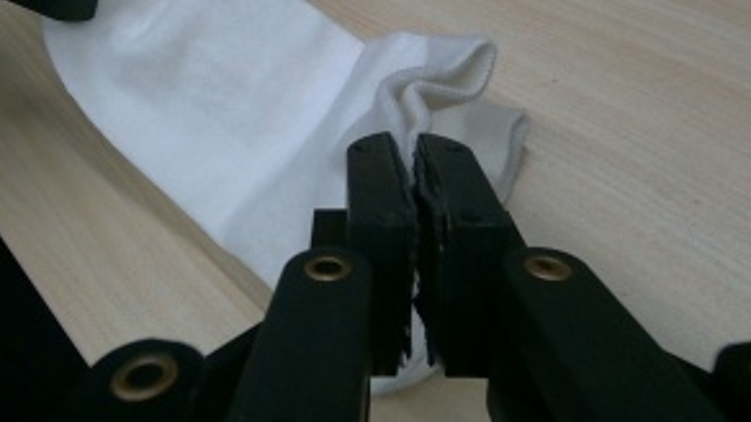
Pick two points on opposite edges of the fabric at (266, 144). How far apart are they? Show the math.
Real span ~ 8.6 cm
Opposite edges: (233, 254), (308, 5)
Apparent span = sqrt((308 - 233)**2 + (254 - 5)**2) = 260 px
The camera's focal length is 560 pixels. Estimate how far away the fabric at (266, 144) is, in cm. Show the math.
Distance from the camera = focal length * real span / apparent span = 560 * 8.6 / 260 = 18.5 cm
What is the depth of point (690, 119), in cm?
16.4
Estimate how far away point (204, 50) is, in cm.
18.4
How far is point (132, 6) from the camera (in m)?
0.19
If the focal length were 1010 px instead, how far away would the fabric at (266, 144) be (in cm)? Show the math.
Distance from the camera = focal length * real span / apparent span = 1010 * 8.6 / 260 = 33.4 cm
